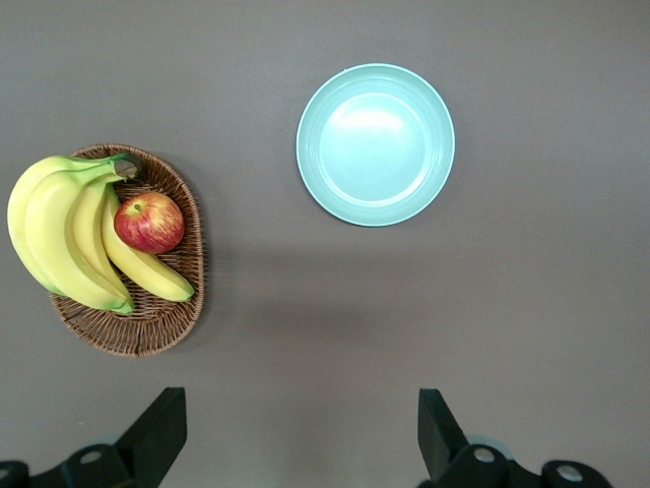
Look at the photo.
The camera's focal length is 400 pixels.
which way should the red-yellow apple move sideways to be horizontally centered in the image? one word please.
right
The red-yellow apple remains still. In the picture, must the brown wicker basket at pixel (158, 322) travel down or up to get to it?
up
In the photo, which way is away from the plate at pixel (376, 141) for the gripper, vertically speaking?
down
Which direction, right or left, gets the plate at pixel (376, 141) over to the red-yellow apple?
left
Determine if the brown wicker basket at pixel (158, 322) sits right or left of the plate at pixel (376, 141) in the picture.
left
